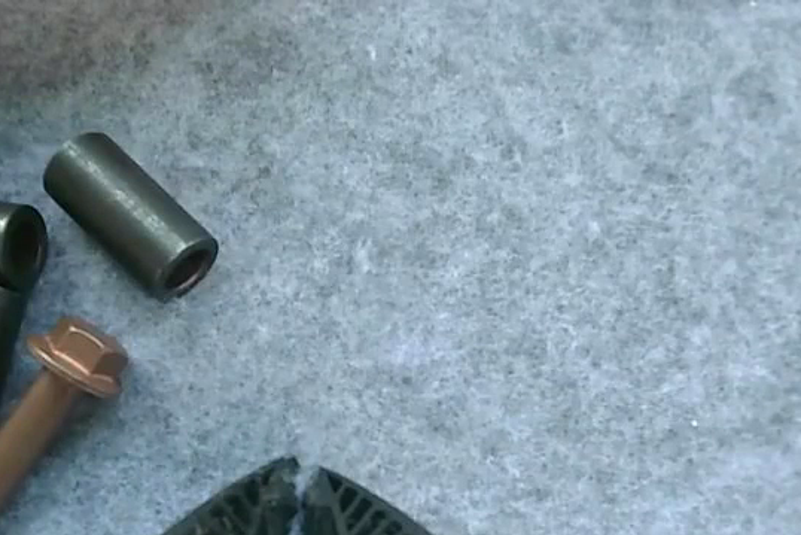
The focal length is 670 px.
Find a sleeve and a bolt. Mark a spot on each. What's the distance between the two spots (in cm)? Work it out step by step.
Sleeve: pixel (128, 215), depth: about 13.4 cm
Bolt: pixel (14, 441), depth: about 12.7 cm
Offset across the image: about 4.8 cm
Depth offset = 13.4 - 12.7 = 0.7 cm
Total distance = sqrt(offset across the image^2 + depth offset^2) = sqrt(4.8^2 + 0.7^2) = 4.9 cm
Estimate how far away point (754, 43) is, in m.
0.150
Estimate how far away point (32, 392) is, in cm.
12.7
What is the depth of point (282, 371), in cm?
14.2
